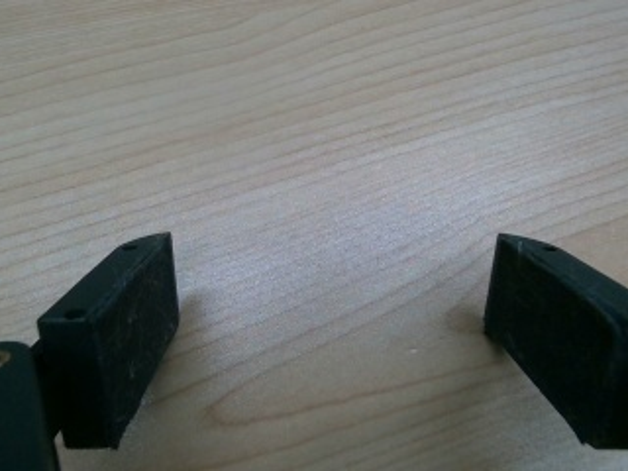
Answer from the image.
[request] depth check: the spot at (132,254) beyond the spot at (332,101)?
1) Yes
2) No
[reply] 2) No
[request] What distance is the spot at (234,234) from the camera at?
1) 208 millimeters
2) 117 millimeters
[reply] 2) 117 millimeters
[request] Tell me which of the spot at (515,358) and the spot at (411,309) is more distant from the lens.
1) the spot at (411,309)
2) the spot at (515,358)
[reply] 1) the spot at (411,309)
[request] Depth estimate for the spot at (627,377), please.
1) 104 millimeters
2) 63 millimeters
[reply] 2) 63 millimeters
